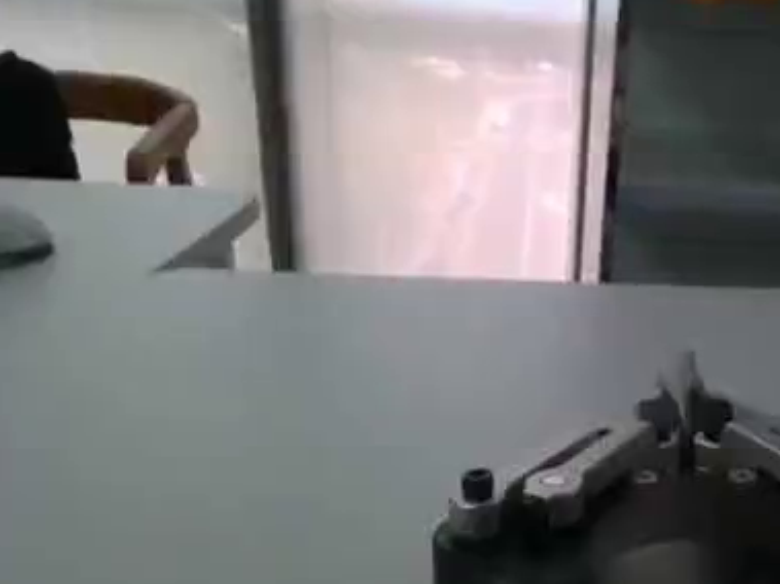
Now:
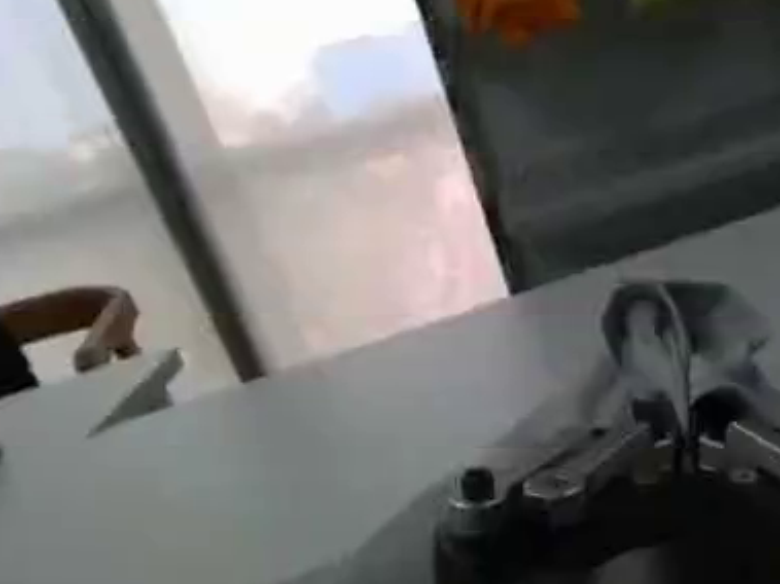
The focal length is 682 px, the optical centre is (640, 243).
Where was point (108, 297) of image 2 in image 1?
[174, 102]
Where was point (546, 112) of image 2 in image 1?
[676, 79]
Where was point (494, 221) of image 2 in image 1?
[612, 178]
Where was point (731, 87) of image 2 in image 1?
out of view
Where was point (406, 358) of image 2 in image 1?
[544, 322]
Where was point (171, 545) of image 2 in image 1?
[251, 483]
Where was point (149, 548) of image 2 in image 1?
[221, 473]
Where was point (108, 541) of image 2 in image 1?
[168, 438]
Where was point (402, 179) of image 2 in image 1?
[500, 92]
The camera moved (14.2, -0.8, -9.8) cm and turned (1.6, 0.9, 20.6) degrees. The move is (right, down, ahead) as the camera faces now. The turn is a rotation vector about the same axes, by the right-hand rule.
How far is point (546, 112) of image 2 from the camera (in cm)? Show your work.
Same point in image 1: (676, 79)
Lens distortion: small
Corrected for the turn = (676, 79) rotated by (-1.6, -0.9, -20.6) degrees = (609, 98)
Parallax in x = 609 − 546 = 63 px
Pixels from centre = 609 − 640 = -31 px
Depth = (focal length × move right − pixels from centre × move ahead) / parallax = (682 × 14.2 − (-31) × (-9.8)) / 63 = (9684.4 − 303.8) / 63 = 9380.6 / 63 = 148.9 cm
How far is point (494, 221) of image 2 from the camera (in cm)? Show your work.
Same point in image 1: (612, 178)
Lens distortion: small
Corrected for the turn = (612, 178) rotated by (-1.6, -0.9, -20.6) degrees = (584, 213)
Parallax in x = 584 − 494 = 90 px
Pixels from centre = 584 − 640 = -56 px
Depth = (focal length × move right − pixels from centre × move ahead) / parallax = (682 × 14.2 − (-56) × (-9.8)) / 90 = (9684.4 − 548.8) / 90 = 9135.6 / 90 = 101.5 cm
